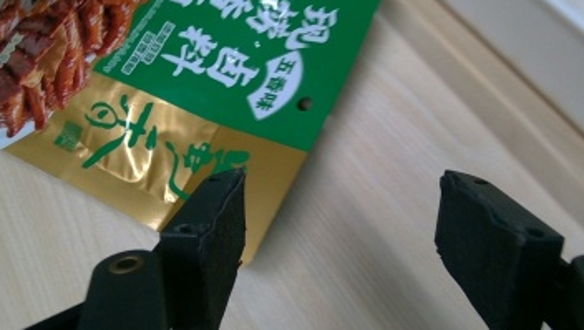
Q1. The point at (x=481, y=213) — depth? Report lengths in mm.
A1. Around 76 mm.

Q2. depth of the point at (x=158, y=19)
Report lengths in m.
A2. About 0.205 m.

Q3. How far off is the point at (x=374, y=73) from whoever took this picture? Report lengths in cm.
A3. 18.6 cm or so.

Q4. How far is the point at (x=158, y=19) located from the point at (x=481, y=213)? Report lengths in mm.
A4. Around 196 mm.

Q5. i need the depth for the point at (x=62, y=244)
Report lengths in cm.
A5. Somewhere near 18.2 cm.

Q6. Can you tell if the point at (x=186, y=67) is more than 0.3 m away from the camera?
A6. no

